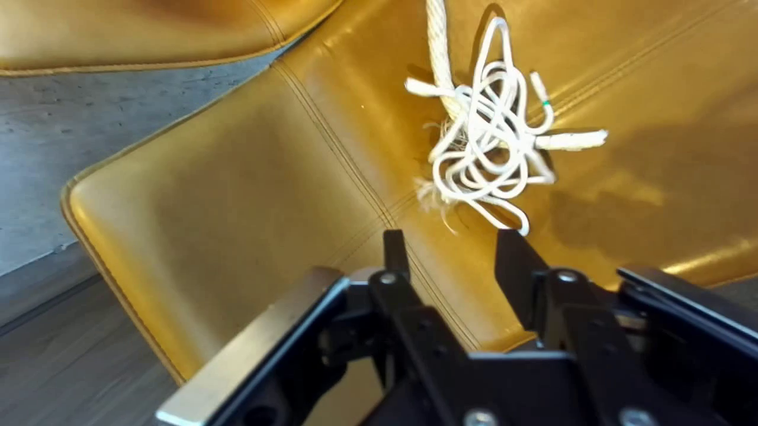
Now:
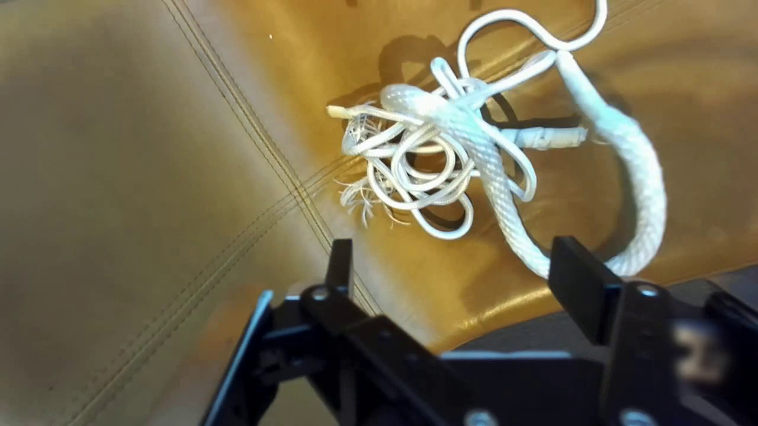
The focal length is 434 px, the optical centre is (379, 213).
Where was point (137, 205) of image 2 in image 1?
[280, 224]
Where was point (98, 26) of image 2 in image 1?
[257, 114]
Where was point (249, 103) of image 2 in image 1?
[348, 154]
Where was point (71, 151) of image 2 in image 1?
[244, 191]
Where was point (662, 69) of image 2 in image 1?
[667, 106]
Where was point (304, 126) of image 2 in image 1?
[388, 167]
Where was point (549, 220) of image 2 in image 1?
[586, 232]
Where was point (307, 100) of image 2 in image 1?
[388, 149]
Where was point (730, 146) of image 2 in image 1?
[739, 163]
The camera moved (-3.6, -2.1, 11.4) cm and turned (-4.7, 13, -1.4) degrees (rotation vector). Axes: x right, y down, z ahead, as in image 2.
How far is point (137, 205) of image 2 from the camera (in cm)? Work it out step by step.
Match in image 1: (280, 224)
Lens distortion: small
Without the rotation = (280, 224) rotated by (4.7, -13, 1.4) degrees = (169, 184)
Disparity in x = 169 − 137 = 32 px
Pixels from centre = 169 − 379 = -210 px
Depth = (focal length × move right − pixels from centre × move ahead) ÷ disparity = (434 × (-3.6) − (-210) × 11.4) ÷ 32 = (-1562.4 − (-2394)) ÷ 32 = 831.6 ÷ 32 = 26.0 cm
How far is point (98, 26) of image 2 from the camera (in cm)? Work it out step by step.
Match in image 1: (257, 114)
Lens distortion: small
Without the rotation = (257, 114) rotated by (4.7, -13, 1.4) degrees = (140, 59)
Disparity in x = 140 − 98 = 42 px
Pixels from centre = 140 − 379 = -239 px
Depth = (focal length × move right − pixels from centre × move ahead) ÷ disparity = (434 × (-3.6) − (-239) × 11.4) ÷ 42 = (-1562.4 − (-2724.6)) ÷ 42 = 1162.2 ÷ 42 = 27.7 cm
